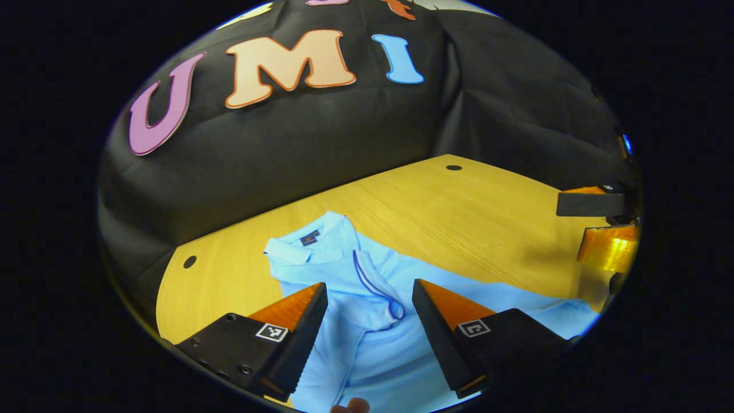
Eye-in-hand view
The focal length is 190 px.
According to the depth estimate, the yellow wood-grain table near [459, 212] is 305 millimetres from the camera.
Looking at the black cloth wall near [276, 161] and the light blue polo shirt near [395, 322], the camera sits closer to the light blue polo shirt.
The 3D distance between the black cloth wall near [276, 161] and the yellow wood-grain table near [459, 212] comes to 425 millimetres.
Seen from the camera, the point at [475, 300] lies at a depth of 148 millimetres.
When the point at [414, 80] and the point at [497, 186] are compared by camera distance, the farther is the point at [414, 80].
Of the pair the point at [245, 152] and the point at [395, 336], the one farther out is the point at [245, 152].
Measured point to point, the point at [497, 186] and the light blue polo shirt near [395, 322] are 417 millimetres apart.
